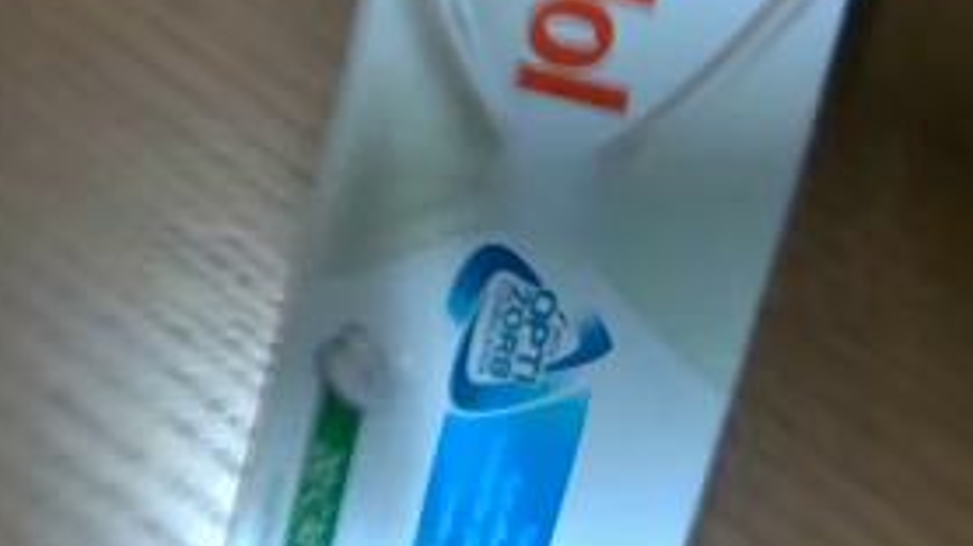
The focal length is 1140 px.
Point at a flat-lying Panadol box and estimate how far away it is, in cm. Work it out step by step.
Location: (582, 197)
Opposite edges: (339, 101), (784, 213)
Size in pixels = sqrt((784 - 339)**2 + (213 - 101)**2) = 459 px
True size ~ 4.7 cm
Depth = focal length * true size / size in pixels = 1140 * 4.7 / 459 = 11.7 cm
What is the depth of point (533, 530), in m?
0.12
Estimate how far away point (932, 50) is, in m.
0.13
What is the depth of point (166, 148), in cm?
14.8
